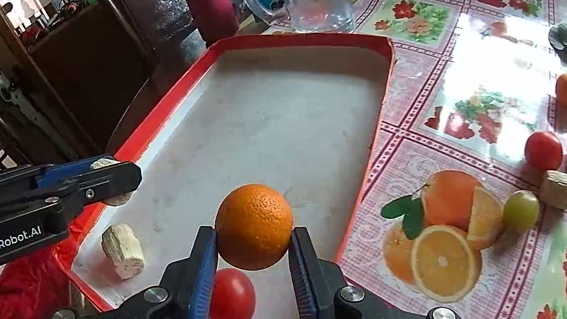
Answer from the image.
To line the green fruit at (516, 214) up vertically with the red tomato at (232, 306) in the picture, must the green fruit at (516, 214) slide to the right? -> no
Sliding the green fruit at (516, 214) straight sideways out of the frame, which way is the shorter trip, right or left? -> right
